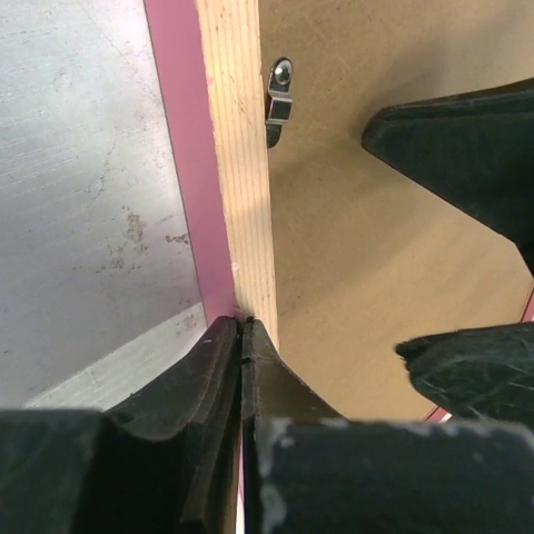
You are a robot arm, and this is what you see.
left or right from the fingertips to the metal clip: Right
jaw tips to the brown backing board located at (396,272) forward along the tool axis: 0.063 metres
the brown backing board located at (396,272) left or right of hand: Right
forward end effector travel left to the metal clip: 0.035 metres
